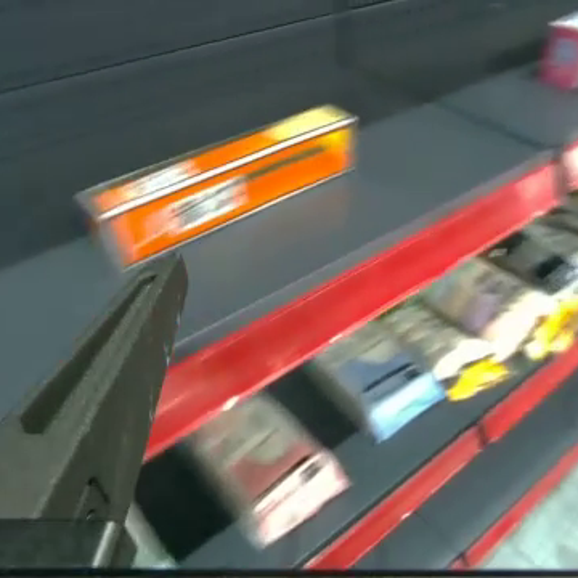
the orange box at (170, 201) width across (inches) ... 2.0
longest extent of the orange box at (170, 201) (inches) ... 7.7
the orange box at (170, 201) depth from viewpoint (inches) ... 13.3
